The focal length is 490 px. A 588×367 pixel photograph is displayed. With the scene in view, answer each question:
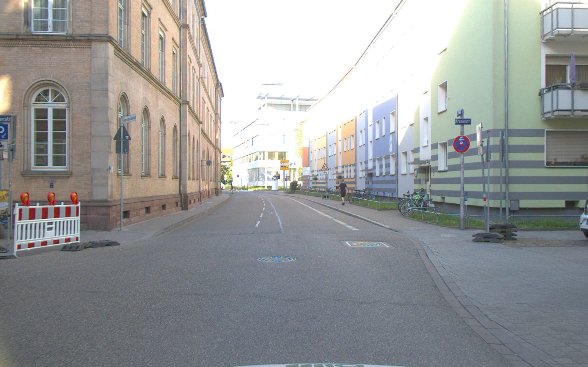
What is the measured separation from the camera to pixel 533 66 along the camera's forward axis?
60.9 feet

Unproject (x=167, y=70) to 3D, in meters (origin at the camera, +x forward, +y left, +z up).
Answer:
(24.83, 6.58, 5.29)

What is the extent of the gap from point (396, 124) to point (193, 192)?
1400cm

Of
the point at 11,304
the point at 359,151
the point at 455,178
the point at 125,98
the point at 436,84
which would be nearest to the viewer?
the point at 11,304

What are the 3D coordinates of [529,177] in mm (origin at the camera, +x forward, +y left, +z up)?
(18541, -8640, 94)

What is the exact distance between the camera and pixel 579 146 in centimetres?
1899

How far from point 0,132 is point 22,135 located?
266cm

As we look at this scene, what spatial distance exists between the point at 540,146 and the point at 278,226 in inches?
405

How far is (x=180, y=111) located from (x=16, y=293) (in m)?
22.1

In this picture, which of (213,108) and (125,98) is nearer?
(125,98)

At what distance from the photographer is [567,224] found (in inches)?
667

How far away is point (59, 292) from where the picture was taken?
6.96 meters

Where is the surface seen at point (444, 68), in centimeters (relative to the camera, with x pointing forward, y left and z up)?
(2373, -699, 513)

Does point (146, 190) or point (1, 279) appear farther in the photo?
point (146, 190)

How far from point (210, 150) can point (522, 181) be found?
4084 centimetres

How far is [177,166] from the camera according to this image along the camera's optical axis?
27.6 meters

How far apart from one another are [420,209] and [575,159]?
688cm

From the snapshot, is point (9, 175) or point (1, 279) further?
point (9, 175)

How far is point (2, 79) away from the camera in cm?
1576

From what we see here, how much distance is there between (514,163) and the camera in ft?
60.7

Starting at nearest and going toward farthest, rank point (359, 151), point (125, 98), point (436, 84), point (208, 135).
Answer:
point (125, 98) < point (436, 84) < point (359, 151) < point (208, 135)

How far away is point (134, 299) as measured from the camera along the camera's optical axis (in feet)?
21.5

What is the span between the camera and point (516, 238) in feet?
46.0
